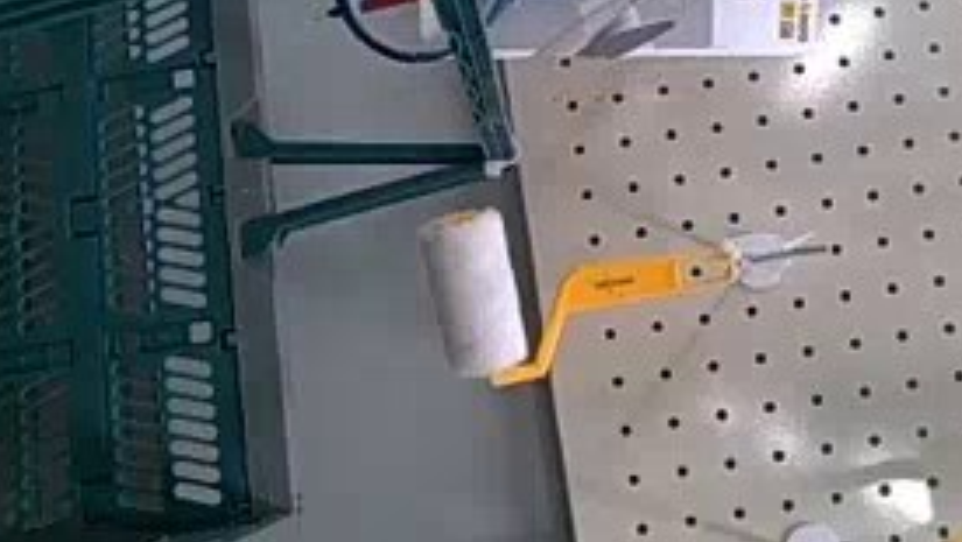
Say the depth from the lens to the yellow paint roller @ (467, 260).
Around 377 mm.
